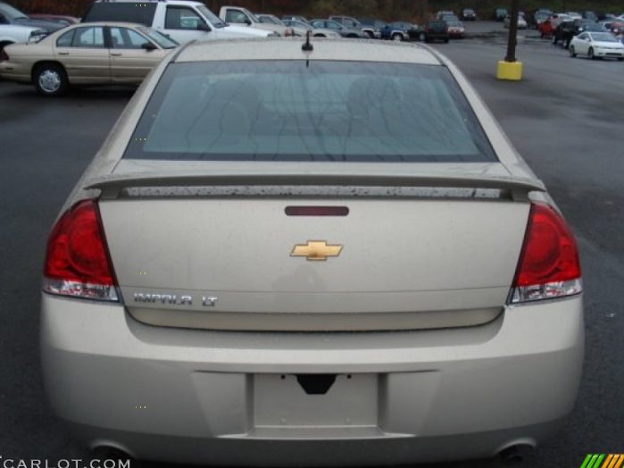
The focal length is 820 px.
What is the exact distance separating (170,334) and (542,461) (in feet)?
5.59

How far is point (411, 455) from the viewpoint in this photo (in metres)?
2.62

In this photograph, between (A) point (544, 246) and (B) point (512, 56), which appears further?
(B) point (512, 56)

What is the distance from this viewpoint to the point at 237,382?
251 centimetres

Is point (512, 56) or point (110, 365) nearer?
point (110, 365)

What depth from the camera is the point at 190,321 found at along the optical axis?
260 cm

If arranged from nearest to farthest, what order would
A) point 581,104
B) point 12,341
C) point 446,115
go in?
point 446,115
point 12,341
point 581,104

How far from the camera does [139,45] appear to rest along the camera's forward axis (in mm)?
16871

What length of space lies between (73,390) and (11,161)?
7927 millimetres

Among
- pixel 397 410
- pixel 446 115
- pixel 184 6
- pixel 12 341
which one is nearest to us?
pixel 397 410

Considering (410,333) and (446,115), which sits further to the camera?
(446,115)

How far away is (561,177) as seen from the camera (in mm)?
9394

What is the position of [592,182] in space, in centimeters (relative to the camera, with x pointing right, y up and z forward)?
(314, 57, 915)

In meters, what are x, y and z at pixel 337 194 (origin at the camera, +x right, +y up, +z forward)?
(0.08, 0.13, 2.60)

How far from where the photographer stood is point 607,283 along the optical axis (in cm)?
561

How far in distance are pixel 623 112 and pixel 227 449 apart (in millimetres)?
15704

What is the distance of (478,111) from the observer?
3.48 metres

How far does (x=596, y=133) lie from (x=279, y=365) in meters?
11.9

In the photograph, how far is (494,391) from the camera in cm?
259

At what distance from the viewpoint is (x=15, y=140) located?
11.5 meters

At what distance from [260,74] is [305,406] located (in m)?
1.63

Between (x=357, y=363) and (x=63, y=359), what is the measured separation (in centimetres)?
94

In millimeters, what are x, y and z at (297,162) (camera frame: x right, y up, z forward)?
(-52, 260, 2961)
